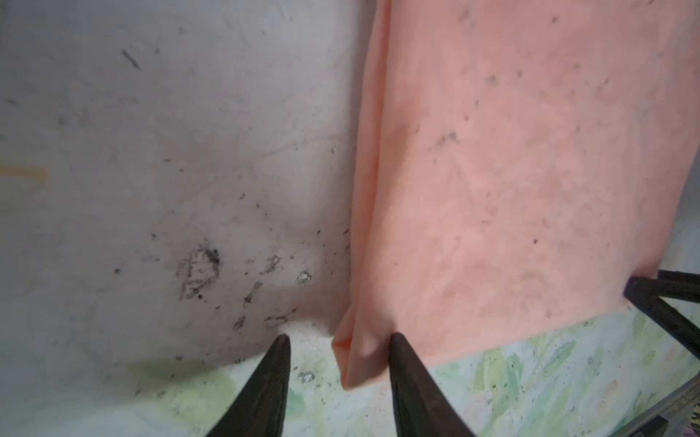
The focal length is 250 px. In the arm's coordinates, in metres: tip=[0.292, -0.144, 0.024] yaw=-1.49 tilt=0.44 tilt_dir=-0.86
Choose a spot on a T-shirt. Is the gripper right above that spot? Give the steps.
T-shirt: at (511, 169)
Spot straight below the gripper: (336, 346)
Gap right in the picture ≈ 0.073 m
Gap up in the picture ≈ 0.064 m
Picture right, in the arm's axes = (cos(yaw), sin(yaw)) = (cos(-1.49), sin(-1.49)) = (0.081, -0.997)
Picture up, in the arm's axes = (-sin(yaw), cos(yaw)) = (0.997, 0.081)
Move = gap right × picture right + gap up × picture up = 0.073 × (0.081, -0.997) + 0.064 × (0.997, 0.081) = (0.070, -0.068) m
New position = tip + move = (0.292, -0.144) + (0.070, -0.068) = (0.362, -0.212) m
Distance to move = √(0.070² + (-0.068)²) = 0.098 m
Lined up (within 0.02 m)? 0.098 ≥ 0.02, so no
